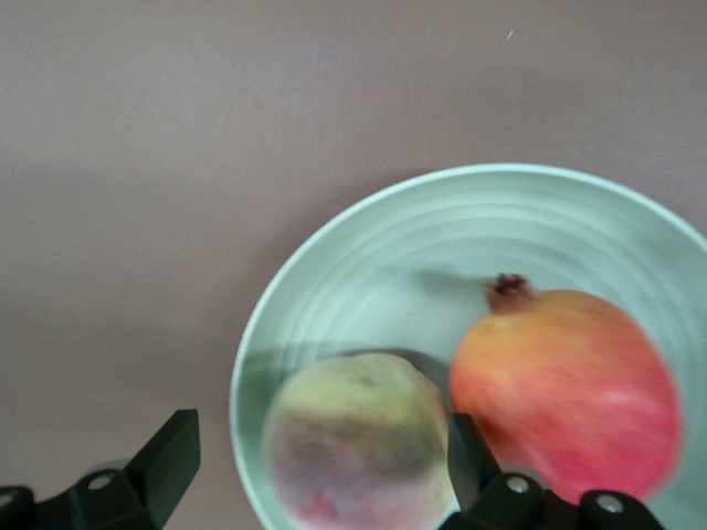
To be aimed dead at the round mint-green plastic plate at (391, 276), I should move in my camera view up.
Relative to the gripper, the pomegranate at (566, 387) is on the right.
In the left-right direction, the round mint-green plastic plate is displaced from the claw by 27 millimeters to the right.
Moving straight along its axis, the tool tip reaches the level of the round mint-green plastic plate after 34 millimeters.
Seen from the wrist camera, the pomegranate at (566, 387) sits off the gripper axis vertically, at 25 millimeters up.
